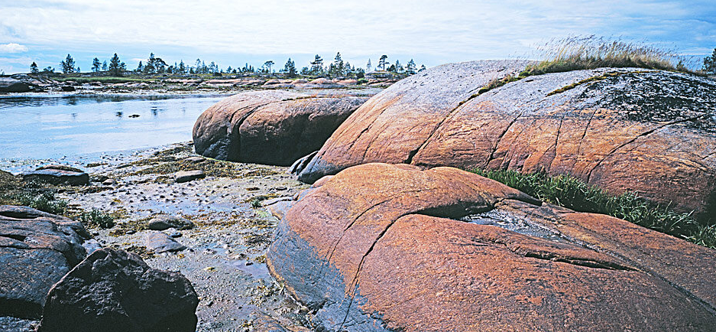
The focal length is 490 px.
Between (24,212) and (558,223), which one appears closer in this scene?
(558,223)

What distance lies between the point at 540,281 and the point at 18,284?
466 centimetres

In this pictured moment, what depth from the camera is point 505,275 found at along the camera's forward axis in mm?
3711

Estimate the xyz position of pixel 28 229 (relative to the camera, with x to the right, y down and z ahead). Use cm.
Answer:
(-393, 75, 581)

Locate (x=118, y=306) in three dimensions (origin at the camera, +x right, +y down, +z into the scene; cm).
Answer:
(-191, 112, 386)

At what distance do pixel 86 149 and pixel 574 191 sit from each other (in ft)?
49.8

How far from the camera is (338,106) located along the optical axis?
1304 centimetres

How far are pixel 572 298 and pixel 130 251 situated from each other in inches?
220

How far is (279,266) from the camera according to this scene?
5.60 meters

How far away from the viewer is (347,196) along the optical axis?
5435 mm

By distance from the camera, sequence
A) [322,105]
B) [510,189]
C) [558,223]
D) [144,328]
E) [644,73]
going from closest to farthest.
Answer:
[144,328] → [558,223] → [510,189] → [644,73] → [322,105]

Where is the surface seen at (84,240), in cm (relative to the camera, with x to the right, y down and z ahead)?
(-378, 103, 672)

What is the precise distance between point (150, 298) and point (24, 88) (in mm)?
69138

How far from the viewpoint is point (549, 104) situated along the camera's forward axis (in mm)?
7264

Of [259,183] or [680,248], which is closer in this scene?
[680,248]

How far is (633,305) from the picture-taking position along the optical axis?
3379 millimetres

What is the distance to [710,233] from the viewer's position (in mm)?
4636

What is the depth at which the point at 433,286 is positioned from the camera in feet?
12.5

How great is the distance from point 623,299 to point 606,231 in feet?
3.93

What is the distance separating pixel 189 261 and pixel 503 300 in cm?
427

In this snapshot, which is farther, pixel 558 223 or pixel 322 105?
pixel 322 105

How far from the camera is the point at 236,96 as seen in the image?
15223mm

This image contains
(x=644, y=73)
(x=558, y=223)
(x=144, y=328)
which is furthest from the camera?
(x=644, y=73)
